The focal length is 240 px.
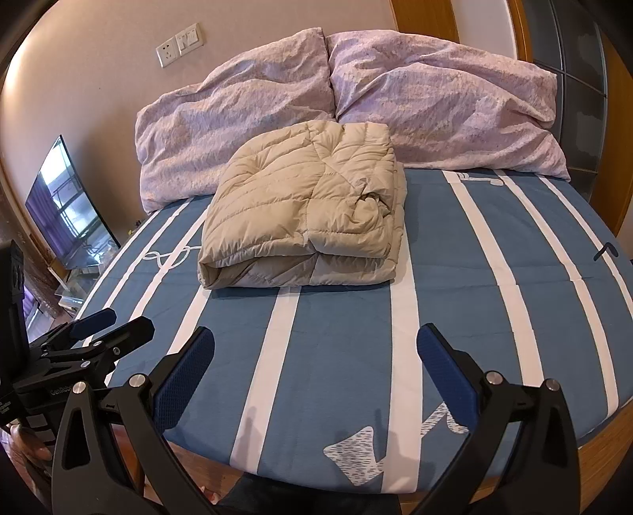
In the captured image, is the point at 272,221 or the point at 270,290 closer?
the point at 272,221

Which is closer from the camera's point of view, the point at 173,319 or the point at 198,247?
the point at 173,319

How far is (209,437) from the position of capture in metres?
0.172

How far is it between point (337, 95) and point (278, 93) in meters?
0.134

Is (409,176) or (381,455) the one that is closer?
(381,455)

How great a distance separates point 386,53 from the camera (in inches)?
14.04

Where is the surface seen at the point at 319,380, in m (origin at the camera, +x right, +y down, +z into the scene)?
(0.004, 0.113, 0.204)

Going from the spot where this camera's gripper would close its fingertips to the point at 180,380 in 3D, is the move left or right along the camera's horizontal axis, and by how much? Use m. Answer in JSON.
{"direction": "left", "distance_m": 0.053}

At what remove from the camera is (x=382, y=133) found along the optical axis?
0.334 meters

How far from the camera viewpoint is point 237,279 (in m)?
0.297

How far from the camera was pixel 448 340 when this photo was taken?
20.1 centimetres

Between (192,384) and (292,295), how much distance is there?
20.7 cm

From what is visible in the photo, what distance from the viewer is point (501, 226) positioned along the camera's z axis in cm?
29.0

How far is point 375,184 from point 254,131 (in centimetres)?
37.5

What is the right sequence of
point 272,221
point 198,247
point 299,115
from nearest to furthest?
1. point 272,221
2. point 198,247
3. point 299,115

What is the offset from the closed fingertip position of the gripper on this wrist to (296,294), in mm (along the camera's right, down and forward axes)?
(-24, 7, 158)

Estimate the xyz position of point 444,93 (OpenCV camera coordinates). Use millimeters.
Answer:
(251, -320, 347)

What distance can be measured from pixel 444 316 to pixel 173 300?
0.365 meters

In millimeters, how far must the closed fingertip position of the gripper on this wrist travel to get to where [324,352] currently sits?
111

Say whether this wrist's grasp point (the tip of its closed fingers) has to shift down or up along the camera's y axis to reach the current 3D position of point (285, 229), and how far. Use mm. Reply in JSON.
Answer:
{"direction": "up", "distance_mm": 65}

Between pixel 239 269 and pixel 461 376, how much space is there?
0.873 feet

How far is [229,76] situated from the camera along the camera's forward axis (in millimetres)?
446

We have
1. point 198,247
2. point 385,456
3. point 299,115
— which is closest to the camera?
point 385,456

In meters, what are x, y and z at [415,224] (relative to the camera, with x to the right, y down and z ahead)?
(0.146, -0.048, 0.333)

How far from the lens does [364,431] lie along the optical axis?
0.526ft

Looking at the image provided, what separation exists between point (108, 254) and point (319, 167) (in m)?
1.104

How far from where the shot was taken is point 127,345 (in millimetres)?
117
